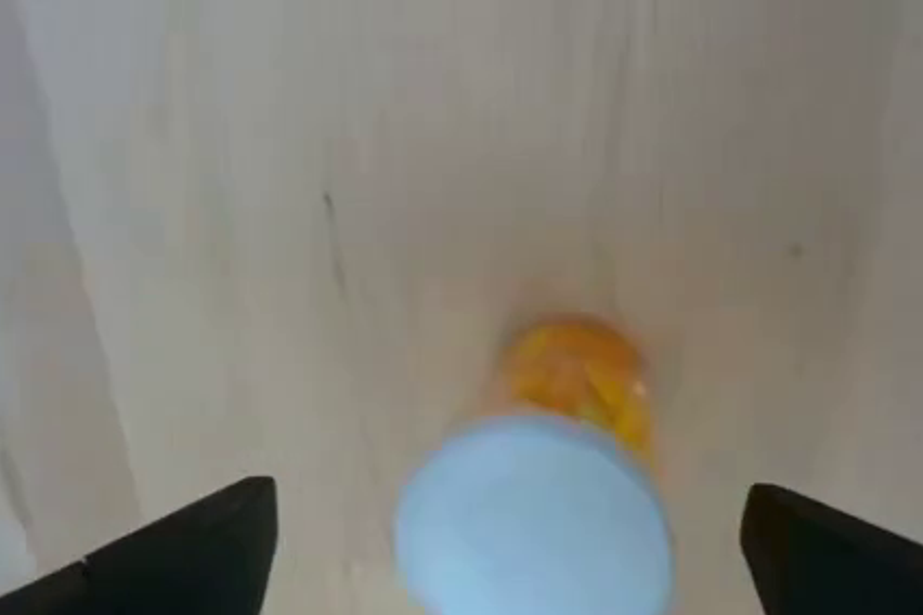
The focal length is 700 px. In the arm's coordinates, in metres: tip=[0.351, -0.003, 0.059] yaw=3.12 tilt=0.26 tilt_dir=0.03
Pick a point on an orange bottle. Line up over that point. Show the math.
Orange bottle: at (540, 520)
Spot straight below the gripper: (513, 518)
Offset right in the image ≈ 0.004 m
Offset up in the image ≈ 0.002 m
Image right, in the arm's axes = (cos(yaw), sin(yaw)) = (cos(3.12), sin(3.12)) = (-1.000, 0.022)
Image up, in the arm's axes = (-sin(yaw), cos(yaw)) = (-0.022, -1.000)
Move = offset right * image right + offset up * image up = 0.004 * (-1.000, 0.022) + 0.002 * (-0.022, -1.000) = (-0.004, -0.002) m
New position = tip + move = (0.351, -0.003) + (-0.004, -0.002) = (0.347, -0.005) m
Length of the move = sqrt((-0.004)^2 + (-0.002)^2) = 0.004 m
Lined up before moving (within 0.02 m)? 0.004 < 0.02, so yes
